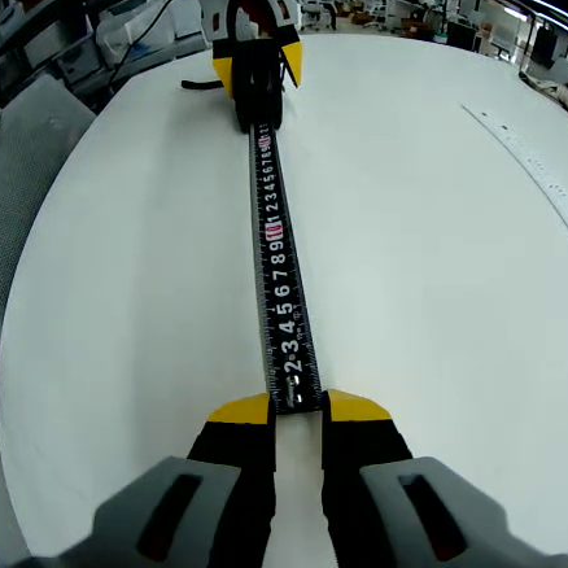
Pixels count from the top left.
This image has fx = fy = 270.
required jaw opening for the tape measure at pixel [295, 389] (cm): 2.3
